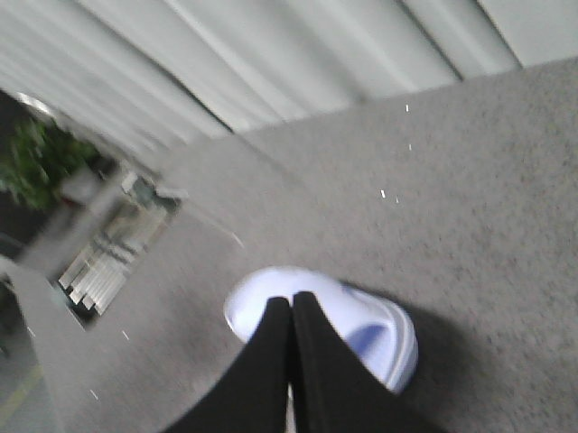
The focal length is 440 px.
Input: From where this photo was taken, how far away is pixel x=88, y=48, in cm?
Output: 97.4 centimeters.
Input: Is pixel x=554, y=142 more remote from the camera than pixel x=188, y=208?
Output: No.
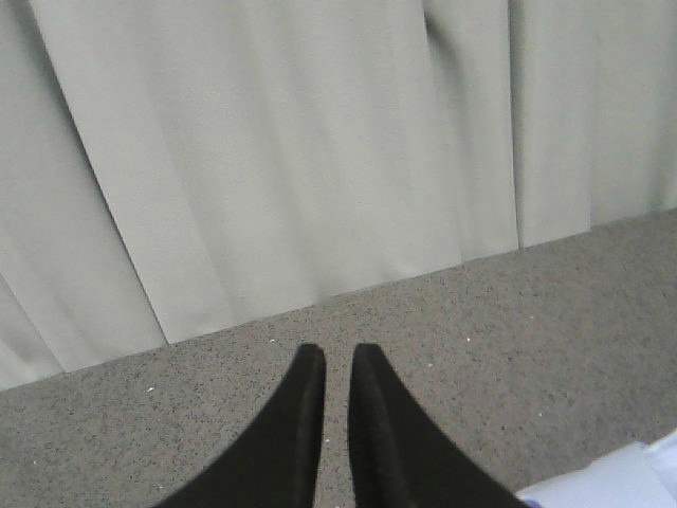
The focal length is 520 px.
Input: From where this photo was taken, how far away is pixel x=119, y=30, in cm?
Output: 44.3 centimeters.
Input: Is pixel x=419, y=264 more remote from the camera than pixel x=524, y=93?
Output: Yes.
